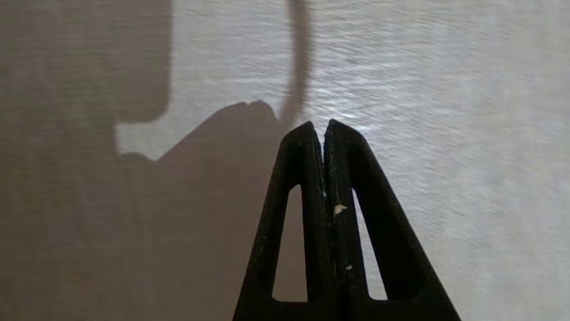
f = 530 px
Is the spot at x=472, y=224 at less than 80 millimeters from the camera? Return a boolean. False
Looking at this photo, what's the depth of the spot at x=482, y=320, in mm? 203 millimeters
depth of the spot at x=505, y=247
I need it in mm. 202 millimeters
Find the distance between the spot at x=491, y=244 and the camera. I need it in mm. 201 millimeters
Tell me the distance between the camera and the spot at x=531, y=114. I need it in mm. 197 millimeters
If I'm looking through this camera, how far away is the spot at x=516, y=162, in mm? 198 millimeters
Distance from camera to the spot at x=170, y=282: does it exceed 240 millimeters? Return a boolean. False
